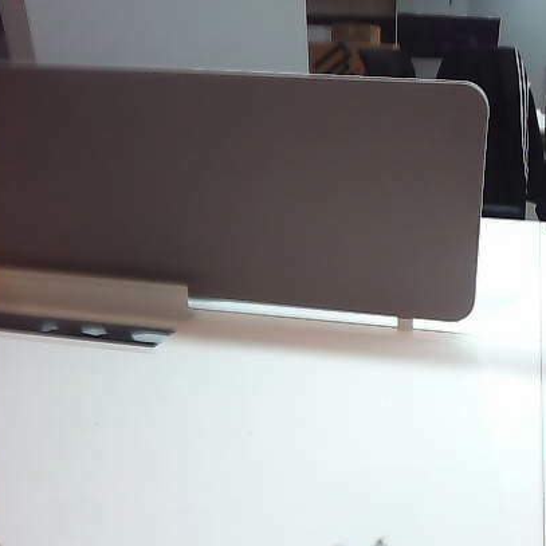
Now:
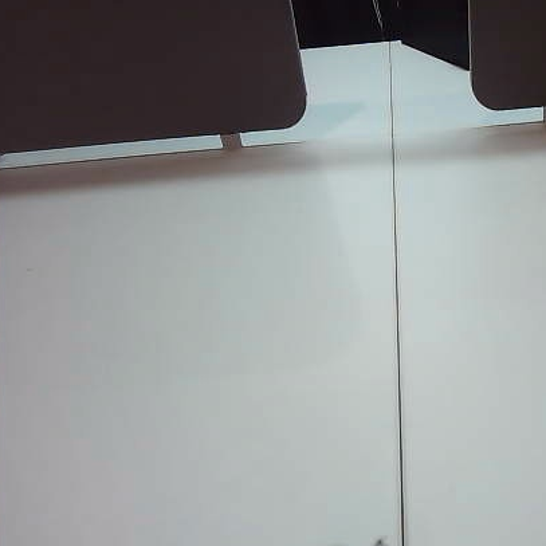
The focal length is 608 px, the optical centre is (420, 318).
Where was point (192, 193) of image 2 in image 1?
[373, 373]
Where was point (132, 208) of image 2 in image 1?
[326, 379]
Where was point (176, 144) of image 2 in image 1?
[359, 313]
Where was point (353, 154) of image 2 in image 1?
[507, 358]
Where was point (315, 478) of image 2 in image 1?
out of view
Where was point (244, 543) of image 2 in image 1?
out of view
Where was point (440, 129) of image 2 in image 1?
out of view
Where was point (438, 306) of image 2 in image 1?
out of view
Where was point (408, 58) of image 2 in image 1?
out of view
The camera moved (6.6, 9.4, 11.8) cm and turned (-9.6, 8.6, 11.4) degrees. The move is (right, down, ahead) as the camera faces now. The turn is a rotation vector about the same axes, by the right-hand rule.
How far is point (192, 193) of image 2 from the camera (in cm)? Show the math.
Same point in image 1: (373, 373)
Lens distortion: small
Corrected for the turn = (373, 373) rotated by (9.6, -8.6, -11.4) degrees = (282, 289)
Parallax in y = 289 - 193 = 96 px
Pixels from centre = 289 - 318 = -29 px
Depth = (focal length · move down - pixels from centre · move ahead) / parallax = (608 · 9.4 - (-29) · 11.8) / 96 = (5715.2 - (-342.2)) / 96 = 6057.4 / 96 = 63.1 cm
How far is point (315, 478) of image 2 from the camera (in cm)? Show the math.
Same point in image 1: out of view, so can't triangulate
Estimated depth ≈ 29.2 cm
